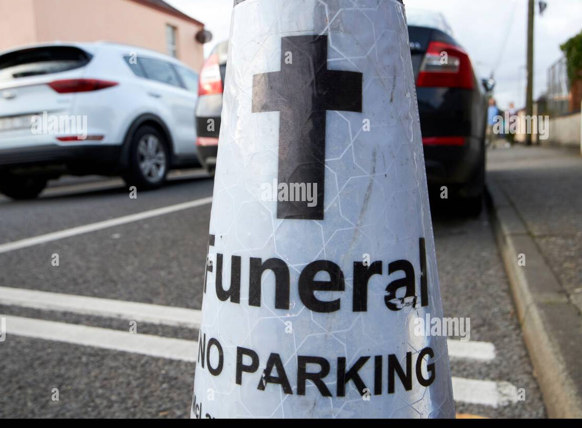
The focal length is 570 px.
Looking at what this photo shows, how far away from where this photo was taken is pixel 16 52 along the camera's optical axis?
6.97m

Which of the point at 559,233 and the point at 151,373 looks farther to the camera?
the point at 559,233

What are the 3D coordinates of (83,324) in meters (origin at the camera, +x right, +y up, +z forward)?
(-1.00, -0.53, 2.73)

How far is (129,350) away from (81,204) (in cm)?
476

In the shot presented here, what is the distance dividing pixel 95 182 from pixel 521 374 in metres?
9.86

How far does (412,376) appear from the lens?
1.01 meters

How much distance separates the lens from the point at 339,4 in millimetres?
995

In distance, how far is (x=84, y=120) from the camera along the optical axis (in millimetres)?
6670

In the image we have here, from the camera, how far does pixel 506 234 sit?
385 centimetres

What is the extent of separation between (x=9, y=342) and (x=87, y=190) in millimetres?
6560

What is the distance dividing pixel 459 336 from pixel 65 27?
19.5 metres

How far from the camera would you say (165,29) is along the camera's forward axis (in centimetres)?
2399

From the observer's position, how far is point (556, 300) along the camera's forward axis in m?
2.53

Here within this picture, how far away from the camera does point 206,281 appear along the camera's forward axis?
1138mm

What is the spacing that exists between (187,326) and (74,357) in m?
0.52

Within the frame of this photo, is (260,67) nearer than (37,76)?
Yes

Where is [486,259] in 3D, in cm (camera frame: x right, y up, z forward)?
(128, -30, 374)

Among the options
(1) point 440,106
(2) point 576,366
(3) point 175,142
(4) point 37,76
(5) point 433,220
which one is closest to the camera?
(2) point 576,366

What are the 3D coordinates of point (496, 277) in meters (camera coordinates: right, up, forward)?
(1.22, -0.38, 3.37)

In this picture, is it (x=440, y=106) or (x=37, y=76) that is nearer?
(x=440, y=106)

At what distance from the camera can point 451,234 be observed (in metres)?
4.46

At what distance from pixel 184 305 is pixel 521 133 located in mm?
30338

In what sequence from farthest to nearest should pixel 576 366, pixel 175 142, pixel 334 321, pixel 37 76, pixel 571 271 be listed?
pixel 175 142 > pixel 37 76 > pixel 571 271 > pixel 576 366 > pixel 334 321
